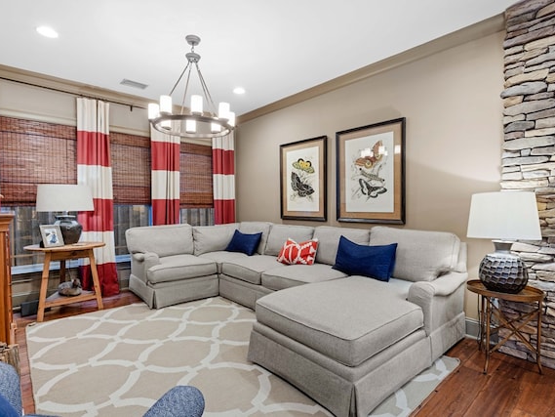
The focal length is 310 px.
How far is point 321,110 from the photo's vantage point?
4.14 m

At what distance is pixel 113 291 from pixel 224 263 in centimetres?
160

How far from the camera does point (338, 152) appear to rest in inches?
153

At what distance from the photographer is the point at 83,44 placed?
2941 mm

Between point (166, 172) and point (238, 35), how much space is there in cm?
247

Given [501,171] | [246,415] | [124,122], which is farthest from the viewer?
[124,122]

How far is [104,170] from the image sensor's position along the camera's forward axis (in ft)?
13.4

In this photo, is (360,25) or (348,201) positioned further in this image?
(348,201)

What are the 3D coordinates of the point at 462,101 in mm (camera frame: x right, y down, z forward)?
(1698, -985, 2857)

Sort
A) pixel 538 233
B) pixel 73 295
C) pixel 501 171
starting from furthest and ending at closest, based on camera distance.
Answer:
1. pixel 73 295
2. pixel 501 171
3. pixel 538 233

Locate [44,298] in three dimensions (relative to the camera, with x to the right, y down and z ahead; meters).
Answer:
(-2.51, 0.96, 3.28)

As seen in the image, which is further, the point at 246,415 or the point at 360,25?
the point at 360,25

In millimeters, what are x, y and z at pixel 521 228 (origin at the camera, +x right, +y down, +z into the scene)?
(1669, 133, 2140)

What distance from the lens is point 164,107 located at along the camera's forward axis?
263 centimetres

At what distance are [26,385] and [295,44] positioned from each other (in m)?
3.47

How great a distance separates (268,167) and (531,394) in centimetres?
391

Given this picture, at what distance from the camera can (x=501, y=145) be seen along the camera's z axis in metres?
2.63

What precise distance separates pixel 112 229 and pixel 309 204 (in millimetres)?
2706

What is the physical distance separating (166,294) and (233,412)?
205 centimetres

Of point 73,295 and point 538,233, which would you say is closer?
point 538,233

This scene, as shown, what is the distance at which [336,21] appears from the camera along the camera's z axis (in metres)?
2.65

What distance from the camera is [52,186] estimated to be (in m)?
3.32

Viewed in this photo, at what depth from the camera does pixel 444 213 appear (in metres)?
3.01
